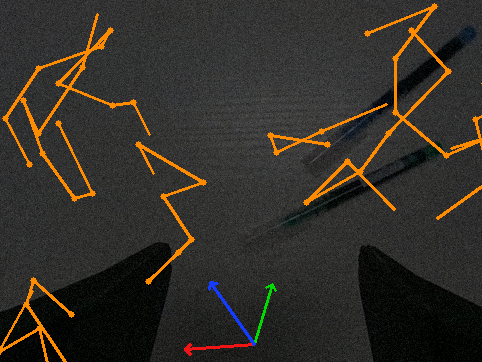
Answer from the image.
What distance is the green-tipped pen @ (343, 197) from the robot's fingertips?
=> The green-tipped pen @ (343, 197) is 4 inches away.
